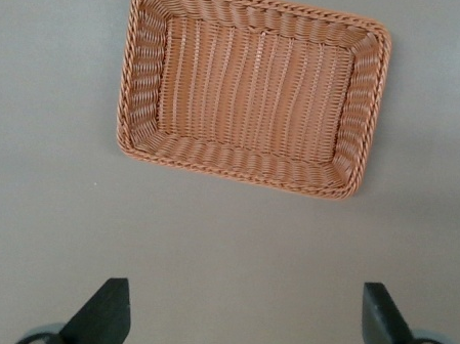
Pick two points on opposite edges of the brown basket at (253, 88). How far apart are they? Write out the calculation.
True size ≈ 34.3 cm
Opposite edges: (124, 63), (377, 114)
Apparent size = √((377 - 124)² + (114 - 63)²) = 258 px
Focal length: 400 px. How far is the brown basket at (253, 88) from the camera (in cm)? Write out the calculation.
Depth = focal length · true size / apparent size = 400 · 34.3 / 258 = 53.2 cm
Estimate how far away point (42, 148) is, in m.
0.616
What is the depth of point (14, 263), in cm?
65.3
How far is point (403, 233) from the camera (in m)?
0.620
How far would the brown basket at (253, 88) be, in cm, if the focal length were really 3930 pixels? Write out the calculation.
Depth = focal length · true size / apparent size = 3930 · 34.3 / 258 = 522.5 cm
